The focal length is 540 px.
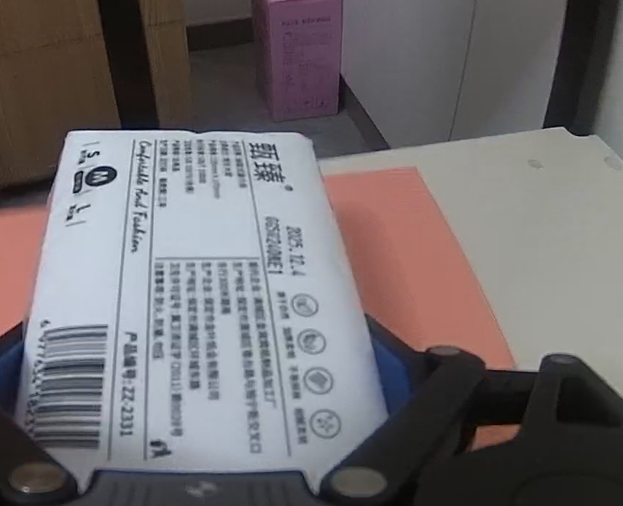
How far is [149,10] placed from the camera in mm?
685

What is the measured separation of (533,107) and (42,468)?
19.84 inches

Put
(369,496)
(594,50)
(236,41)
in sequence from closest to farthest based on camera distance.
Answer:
1. (369,496)
2. (594,50)
3. (236,41)

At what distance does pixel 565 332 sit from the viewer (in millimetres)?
249

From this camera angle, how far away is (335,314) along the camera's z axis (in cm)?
13.0

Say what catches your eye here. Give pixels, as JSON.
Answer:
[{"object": "white packet", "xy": [190, 299]}]

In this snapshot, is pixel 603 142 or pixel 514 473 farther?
pixel 603 142

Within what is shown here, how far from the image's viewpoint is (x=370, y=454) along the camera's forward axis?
6.8 centimetres

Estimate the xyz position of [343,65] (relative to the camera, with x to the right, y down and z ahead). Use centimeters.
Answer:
(6.6, -33.7, 95.0)

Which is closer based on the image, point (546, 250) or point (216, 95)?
point (546, 250)

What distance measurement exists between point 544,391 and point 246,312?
0.229ft

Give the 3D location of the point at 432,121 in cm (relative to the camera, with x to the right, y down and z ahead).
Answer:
(16.1, -16.5, 68.5)

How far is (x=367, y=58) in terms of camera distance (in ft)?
2.75

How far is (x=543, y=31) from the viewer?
16.69 inches

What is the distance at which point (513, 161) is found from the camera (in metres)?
0.34

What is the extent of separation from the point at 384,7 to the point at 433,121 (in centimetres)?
19.3

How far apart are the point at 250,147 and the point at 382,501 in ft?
0.42

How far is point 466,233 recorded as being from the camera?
29.3 cm
